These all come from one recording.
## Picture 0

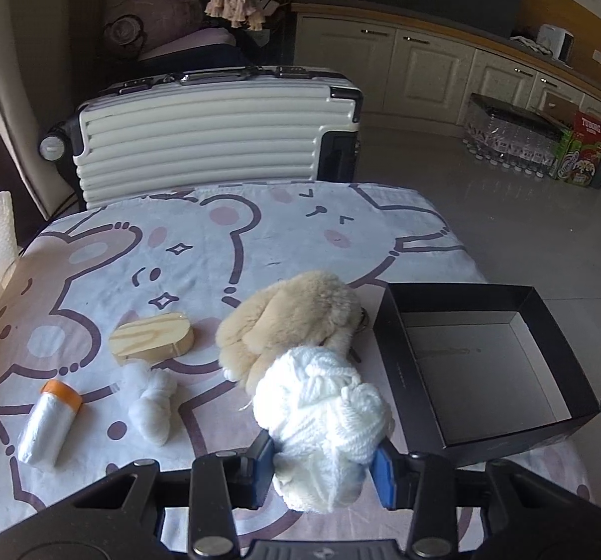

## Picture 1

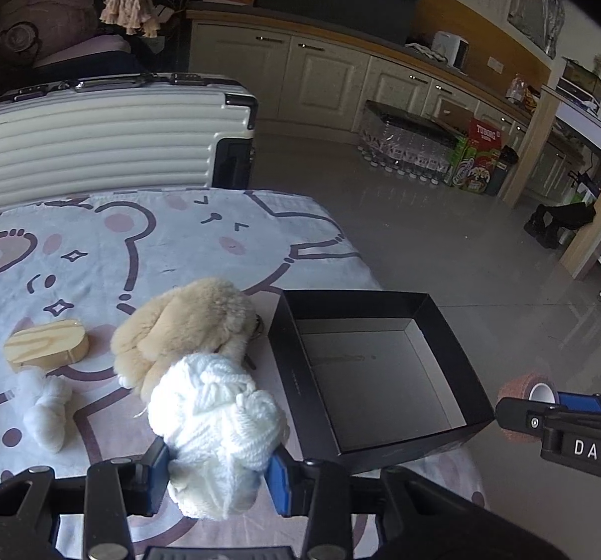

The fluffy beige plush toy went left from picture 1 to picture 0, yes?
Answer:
no
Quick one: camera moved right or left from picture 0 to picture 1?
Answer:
right
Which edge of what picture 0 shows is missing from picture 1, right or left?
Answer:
left
